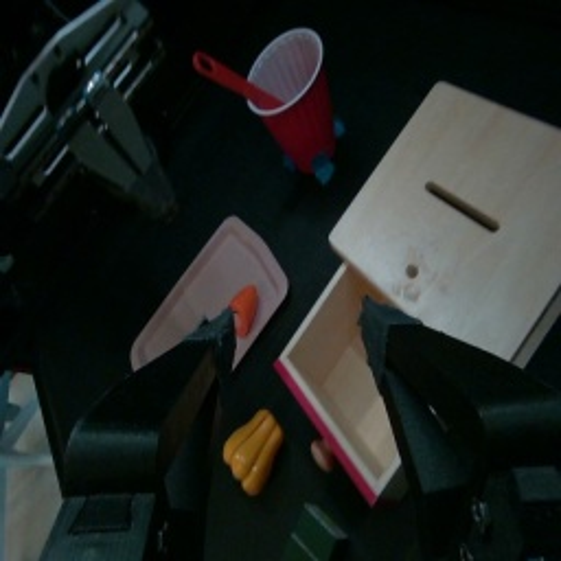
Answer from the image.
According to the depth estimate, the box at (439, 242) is 0.26m from the camera.
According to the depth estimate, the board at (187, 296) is 0.53m from the camera.
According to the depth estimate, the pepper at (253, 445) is 0.35m from the camera.
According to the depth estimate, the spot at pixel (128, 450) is 0.07m from the camera.
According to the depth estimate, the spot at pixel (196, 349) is 0.11m from the camera.
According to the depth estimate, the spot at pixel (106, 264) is 0.66m from the camera.
